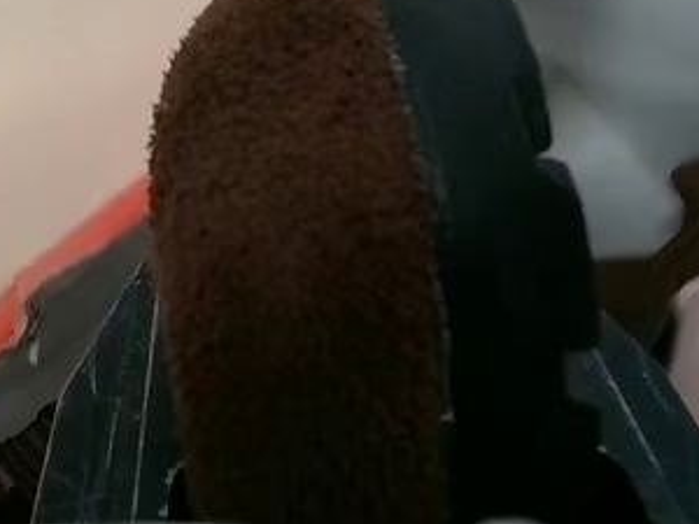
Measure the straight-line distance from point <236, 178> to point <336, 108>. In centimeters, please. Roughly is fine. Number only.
1
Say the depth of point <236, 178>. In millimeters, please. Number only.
68
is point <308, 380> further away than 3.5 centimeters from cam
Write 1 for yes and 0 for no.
1
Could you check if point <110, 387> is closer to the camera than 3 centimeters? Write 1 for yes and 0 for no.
0
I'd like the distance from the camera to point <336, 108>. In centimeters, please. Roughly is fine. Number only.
7
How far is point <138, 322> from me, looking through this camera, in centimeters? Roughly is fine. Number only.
8
